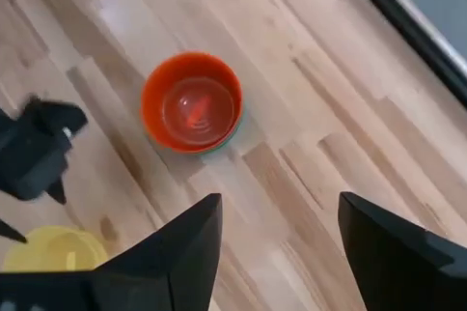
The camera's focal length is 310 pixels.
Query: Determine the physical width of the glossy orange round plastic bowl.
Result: The glossy orange round plastic bowl: about 5 in.
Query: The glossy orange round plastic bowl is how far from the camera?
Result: Around 17 in.
